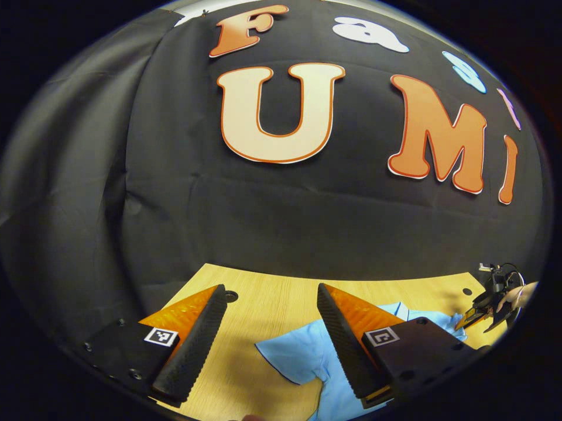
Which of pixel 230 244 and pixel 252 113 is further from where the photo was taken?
pixel 230 244

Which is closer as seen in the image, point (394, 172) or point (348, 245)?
point (394, 172)

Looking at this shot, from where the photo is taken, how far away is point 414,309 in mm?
351

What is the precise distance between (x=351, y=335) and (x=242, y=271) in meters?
0.57

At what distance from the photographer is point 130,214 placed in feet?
1.37

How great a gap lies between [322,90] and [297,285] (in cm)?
62.8

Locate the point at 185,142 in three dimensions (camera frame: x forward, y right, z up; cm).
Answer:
(46.5, -27.6, 22.9)

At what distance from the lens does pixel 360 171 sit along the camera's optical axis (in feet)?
1.36

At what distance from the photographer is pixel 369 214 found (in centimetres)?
44.3

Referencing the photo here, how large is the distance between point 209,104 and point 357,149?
17.23 inches

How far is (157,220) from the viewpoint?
1.552ft

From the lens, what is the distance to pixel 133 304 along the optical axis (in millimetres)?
393

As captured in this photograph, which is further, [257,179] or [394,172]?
[257,179]

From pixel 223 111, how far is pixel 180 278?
0.62 meters

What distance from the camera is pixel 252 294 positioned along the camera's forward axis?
48.5 centimetres

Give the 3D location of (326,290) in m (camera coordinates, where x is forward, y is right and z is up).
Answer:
(0.136, 0.037, -0.074)

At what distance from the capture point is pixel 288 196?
0.48 meters

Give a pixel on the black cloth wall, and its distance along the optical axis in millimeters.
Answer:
(278,221), 506 millimeters

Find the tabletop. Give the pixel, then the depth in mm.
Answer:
(230, 296), 469 mm
